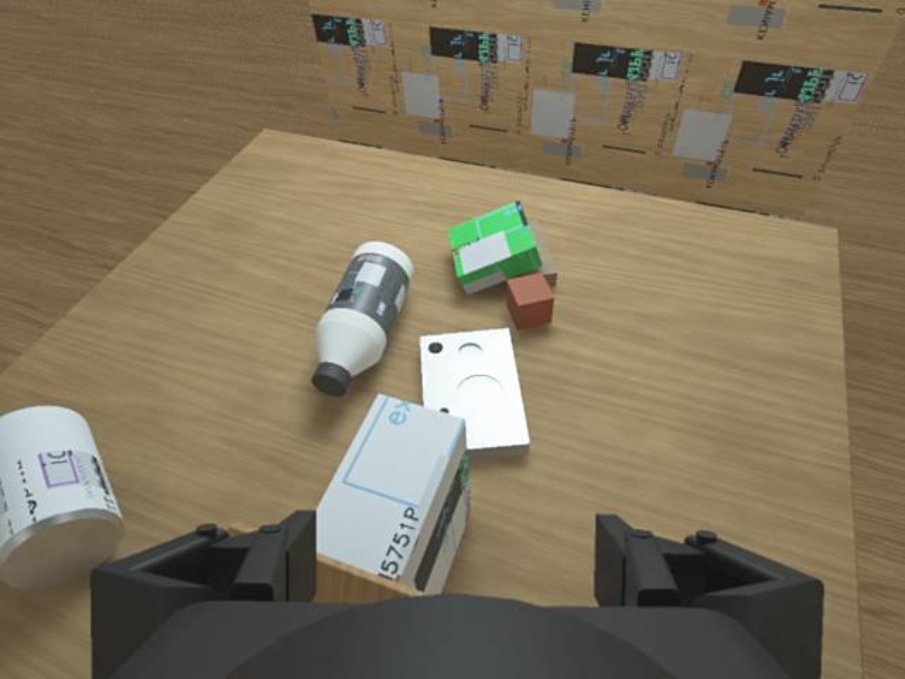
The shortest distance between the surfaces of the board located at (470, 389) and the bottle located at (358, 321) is 2.6 cm.
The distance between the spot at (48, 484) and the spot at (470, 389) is 30.2 cm.
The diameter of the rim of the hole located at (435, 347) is 1.4 cm.
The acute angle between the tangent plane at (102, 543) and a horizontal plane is 90 deg.
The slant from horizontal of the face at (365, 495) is 0 deg.
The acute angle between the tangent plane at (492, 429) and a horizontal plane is 0 deg.
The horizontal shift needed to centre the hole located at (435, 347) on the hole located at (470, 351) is 3.1 cm.
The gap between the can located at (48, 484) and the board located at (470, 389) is 21.6 cm.
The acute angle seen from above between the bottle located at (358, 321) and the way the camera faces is 17 deg.
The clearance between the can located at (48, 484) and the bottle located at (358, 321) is 16.0 cm.
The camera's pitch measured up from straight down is 40 deg.
